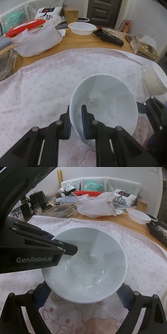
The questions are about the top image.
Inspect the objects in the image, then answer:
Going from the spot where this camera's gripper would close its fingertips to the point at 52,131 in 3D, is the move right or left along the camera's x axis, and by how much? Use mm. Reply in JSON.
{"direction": "left", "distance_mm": 18}

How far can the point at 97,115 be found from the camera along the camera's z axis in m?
0.144

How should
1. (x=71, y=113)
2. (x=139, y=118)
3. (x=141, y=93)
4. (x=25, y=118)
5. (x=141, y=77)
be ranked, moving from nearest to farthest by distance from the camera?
(x=71, y=113), (x=25, y=118), (x=139, y=118), (x=141, y=93), (x=141, y=77)

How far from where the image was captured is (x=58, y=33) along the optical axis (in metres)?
0.217

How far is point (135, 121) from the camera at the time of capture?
0.325 feet

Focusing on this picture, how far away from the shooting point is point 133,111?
113 millimetres

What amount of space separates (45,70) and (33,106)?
10.3 cm

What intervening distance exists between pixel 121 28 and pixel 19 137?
7.513 feet

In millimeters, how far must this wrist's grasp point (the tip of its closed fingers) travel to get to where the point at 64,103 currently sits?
46

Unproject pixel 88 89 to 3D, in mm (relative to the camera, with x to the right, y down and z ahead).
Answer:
(9, 10, 134)

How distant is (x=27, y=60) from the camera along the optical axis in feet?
0.702

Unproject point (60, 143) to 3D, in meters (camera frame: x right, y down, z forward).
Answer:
(-0.043, 0.121, 0.119)

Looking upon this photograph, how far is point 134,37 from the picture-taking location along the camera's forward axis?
305 mm

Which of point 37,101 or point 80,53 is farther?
point 80,53

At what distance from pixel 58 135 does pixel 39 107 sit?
0.114 meters

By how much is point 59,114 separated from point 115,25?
7.687 feet

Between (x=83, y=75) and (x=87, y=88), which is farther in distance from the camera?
(x=83, y=75)

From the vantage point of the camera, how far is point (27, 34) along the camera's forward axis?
0.148 meters

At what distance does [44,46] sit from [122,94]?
0.240 m

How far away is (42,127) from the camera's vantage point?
0.131m

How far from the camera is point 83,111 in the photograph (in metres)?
0.101

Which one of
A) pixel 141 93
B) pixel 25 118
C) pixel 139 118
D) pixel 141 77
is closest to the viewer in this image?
pixel 25 118

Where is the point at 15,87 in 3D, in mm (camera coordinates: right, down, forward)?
(-190, 9, 158)

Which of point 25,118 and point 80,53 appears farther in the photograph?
point 80,53

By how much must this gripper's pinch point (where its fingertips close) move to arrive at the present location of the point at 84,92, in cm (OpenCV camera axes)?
(1.2, -2.6, 0.1)

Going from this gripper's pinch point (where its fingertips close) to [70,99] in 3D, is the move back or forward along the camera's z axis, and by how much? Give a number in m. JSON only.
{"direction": "forward", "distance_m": 0.042}

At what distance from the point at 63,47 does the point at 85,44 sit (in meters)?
0.088
